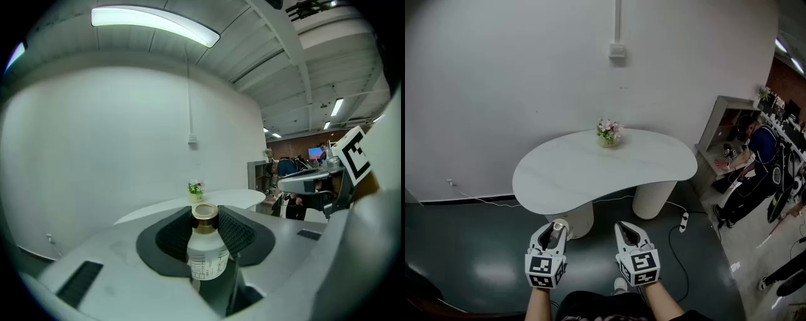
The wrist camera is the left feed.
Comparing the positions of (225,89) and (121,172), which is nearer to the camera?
(121,172)

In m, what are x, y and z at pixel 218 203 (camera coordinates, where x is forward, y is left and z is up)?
(0.675, -0.126, -0.333)

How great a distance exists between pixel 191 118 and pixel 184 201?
838mm

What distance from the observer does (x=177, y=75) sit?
3.031 feet

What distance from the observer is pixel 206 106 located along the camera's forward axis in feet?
3.645

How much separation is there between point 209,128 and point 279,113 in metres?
3.394

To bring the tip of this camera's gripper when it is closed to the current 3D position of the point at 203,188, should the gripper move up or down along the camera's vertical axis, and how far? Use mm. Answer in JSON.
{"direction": "down", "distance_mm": 168}

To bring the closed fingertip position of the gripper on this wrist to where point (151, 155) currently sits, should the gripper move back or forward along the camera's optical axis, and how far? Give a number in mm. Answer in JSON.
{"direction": "forward", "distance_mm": 650}

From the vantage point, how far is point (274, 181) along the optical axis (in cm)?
179.3

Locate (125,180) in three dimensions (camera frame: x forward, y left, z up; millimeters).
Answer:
(632, 617, -162)

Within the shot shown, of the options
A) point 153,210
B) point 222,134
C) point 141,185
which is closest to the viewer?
point 153,210

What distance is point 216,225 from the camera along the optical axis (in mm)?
99

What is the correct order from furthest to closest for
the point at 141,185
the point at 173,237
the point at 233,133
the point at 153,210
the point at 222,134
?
1. the point at 233,133
2. the point at 222,134
3. the point at 141,185
4. the point at 153,210
5. the point at 173,237

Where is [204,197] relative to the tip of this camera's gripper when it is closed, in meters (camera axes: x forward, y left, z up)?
(0.737, -0.019, -0.292)

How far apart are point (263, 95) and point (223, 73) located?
1343 mm

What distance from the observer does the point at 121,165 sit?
2.050 ft

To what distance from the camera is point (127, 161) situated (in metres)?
0.657

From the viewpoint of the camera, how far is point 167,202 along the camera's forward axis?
753 mm

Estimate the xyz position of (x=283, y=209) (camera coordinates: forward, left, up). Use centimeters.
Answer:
(159.0, -185.8, -110.4)

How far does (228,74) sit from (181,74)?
950 mm

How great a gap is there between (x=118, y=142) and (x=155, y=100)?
52.5cm

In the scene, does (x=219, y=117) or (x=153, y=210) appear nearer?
(x=153, y=210)

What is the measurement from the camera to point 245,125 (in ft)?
5.036

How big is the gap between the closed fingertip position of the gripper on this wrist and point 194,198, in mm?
668

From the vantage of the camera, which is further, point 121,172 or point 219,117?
point 219,117

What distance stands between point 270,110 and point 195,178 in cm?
338.0

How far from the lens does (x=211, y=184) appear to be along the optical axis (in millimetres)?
1061
